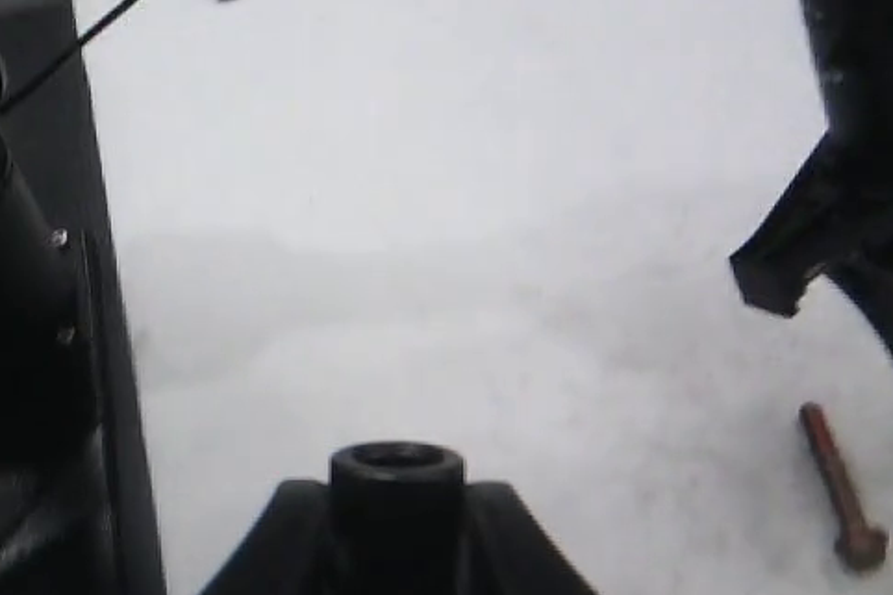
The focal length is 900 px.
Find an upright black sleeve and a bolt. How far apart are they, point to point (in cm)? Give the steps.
Upright black sleeve: pixel (393, 577), depth ≈ 10.5 cm
Bolt: pixel (838, 486), depth ≈ 38.2 cm
Offset across the image ≈ 18.9 cm
Depth offset = 38.2 - 10.5 = 27.7 cm
Total distance = sqrt(offset across the image^2 + depth offset^2) = sqrt(18.9^2 + 27.7^2) = 33.5 cm
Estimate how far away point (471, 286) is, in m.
0.48
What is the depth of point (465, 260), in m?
0.49
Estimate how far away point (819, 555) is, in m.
0.37
